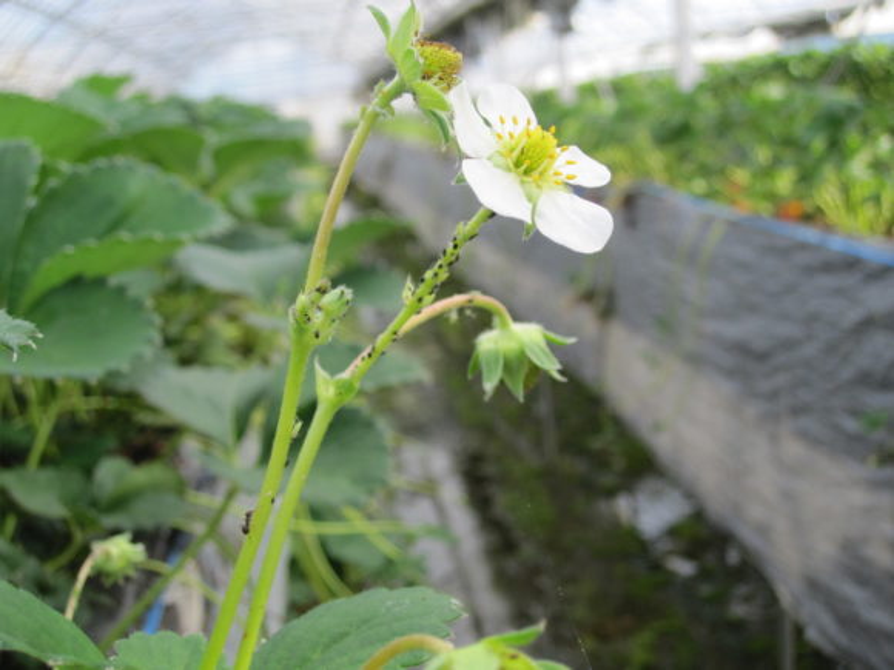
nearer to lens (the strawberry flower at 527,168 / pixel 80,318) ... strawberry flower at 527,168
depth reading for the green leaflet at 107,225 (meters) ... 0.401
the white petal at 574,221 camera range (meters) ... 0.234
